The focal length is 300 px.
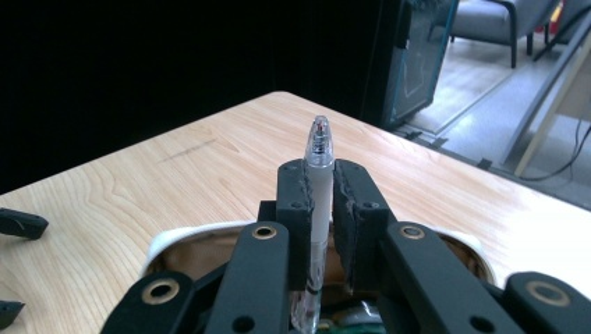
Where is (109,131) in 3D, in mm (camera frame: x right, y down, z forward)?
(-602, -115, 979)

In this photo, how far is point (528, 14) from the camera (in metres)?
2.434

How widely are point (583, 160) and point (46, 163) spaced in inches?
85.50

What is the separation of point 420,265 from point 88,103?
108.4 cm

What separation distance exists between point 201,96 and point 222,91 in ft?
0.323

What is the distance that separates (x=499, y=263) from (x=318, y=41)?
1.268 m

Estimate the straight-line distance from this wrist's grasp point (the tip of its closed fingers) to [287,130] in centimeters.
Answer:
36.6

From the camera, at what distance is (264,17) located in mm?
1253

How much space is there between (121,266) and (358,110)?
1288 mm

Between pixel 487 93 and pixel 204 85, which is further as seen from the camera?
pixel 487 93

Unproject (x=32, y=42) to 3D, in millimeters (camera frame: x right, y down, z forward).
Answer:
(-663, -315, 762)

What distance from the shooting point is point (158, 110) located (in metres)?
1.071

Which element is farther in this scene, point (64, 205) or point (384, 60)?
point (384, 60)

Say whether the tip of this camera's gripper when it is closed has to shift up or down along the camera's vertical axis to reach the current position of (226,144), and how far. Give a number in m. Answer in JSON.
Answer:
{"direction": "up", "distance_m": 0.040}

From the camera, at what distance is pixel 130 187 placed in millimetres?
367

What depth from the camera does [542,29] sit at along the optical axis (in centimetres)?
273.6

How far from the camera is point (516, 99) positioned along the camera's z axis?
6.579 ft

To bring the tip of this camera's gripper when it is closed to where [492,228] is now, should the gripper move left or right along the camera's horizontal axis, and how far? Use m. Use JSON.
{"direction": "right", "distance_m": 0.192}

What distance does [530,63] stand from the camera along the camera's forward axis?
8.427ft

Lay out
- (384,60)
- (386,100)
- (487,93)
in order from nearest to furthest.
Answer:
(384,60) → (386,100) → (487,93)

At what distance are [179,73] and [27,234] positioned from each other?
2.925 ft

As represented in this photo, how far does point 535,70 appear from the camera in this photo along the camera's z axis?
242.3cm

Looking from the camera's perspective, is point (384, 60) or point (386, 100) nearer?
point (384, 60)

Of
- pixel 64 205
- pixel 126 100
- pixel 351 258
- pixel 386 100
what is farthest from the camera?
pixel 386 100

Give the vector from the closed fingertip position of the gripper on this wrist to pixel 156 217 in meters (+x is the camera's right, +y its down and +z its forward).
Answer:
(-0.157, 0.048, 0.212)

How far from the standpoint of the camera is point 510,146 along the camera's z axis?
4.674 feet

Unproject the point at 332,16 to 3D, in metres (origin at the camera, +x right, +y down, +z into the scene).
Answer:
(0.158, -0.635, 1.269)
